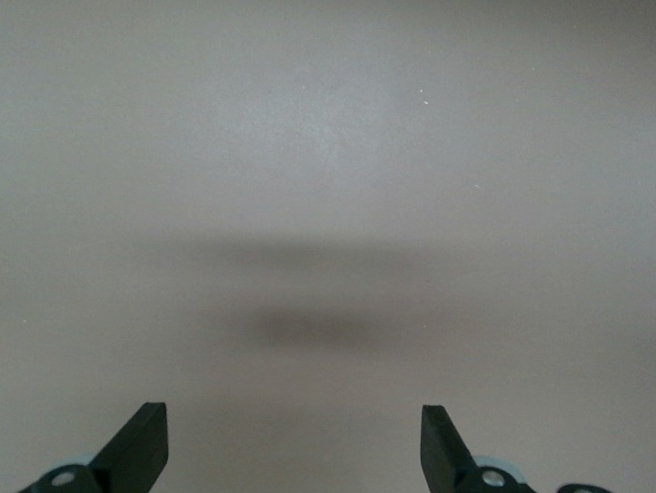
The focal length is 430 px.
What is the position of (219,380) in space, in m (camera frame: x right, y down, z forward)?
(-0.120, 0.149, 0.475)

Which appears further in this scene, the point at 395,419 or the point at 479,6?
the point at 395,419

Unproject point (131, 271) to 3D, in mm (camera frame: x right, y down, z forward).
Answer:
(-208, 27, 454)

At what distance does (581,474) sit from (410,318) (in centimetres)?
30.5

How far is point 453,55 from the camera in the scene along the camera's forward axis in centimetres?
43.3

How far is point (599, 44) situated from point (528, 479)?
505mm

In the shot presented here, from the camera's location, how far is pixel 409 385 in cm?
48.2

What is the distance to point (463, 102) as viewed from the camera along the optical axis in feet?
1.441

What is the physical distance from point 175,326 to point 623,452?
52.9 cm

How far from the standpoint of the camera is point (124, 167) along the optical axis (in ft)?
1.443

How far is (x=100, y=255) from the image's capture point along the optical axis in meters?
0.452

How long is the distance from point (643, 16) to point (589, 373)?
37.4 cm

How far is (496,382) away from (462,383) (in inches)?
1.49

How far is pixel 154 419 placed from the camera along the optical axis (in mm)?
126

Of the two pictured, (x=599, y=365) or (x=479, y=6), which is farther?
(x=599, y=365)

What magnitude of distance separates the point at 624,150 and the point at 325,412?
0.423m

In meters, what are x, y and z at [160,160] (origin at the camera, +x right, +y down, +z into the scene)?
(-0.171, -0.088, 0.439)

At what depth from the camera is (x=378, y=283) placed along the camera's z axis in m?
0.465

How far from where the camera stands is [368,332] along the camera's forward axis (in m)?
0.472

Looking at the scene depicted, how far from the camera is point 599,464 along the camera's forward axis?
501mm
